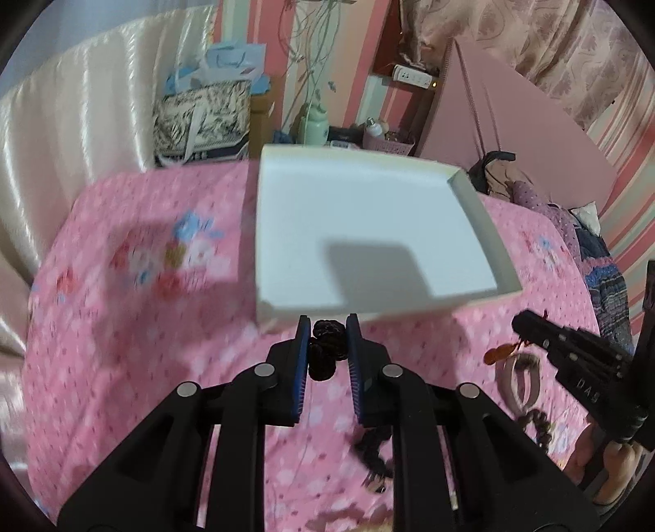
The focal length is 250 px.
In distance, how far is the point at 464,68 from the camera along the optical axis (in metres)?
0.588

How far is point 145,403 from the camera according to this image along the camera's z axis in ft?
0.500

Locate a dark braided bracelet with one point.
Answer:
(326, 348)

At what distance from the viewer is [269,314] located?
0.228 metres

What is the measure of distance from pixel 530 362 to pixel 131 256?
0.475 m

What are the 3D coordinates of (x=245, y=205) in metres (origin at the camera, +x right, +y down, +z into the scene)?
(-0.098, -0.066, 0.288)

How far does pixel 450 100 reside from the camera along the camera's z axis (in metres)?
0.680

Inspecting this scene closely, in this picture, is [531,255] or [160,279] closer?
[160,279]

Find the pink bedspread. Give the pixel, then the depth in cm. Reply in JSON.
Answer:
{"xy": [123, 327], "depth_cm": 17.8}

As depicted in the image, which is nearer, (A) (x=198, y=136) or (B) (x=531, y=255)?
(B) (x=531, y=255)

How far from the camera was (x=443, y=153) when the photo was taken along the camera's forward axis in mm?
851

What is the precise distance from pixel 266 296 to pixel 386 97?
0.918 meters

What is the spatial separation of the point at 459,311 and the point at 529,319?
0.115 metres

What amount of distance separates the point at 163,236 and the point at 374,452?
11.69 inches

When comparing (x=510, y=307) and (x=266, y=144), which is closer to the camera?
(x=510, y=307)

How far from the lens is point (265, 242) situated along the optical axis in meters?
0.267

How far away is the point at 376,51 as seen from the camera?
0.642 m

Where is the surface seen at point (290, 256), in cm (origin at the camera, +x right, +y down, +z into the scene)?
(-3.9, -0.4, 26.5)

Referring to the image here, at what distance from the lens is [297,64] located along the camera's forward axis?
0.677m
